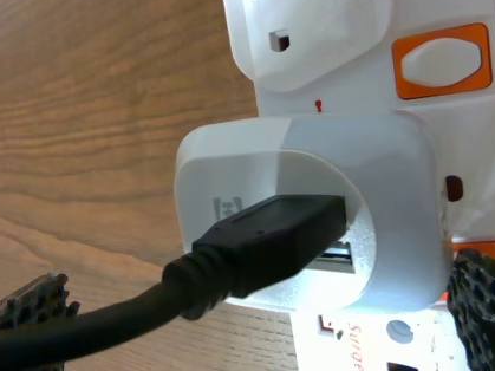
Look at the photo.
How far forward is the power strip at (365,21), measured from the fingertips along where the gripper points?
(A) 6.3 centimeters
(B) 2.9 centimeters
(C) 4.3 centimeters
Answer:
B
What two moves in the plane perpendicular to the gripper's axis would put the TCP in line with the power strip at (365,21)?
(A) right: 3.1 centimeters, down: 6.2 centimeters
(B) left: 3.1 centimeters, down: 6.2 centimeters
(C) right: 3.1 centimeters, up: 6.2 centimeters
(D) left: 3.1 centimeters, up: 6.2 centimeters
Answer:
C
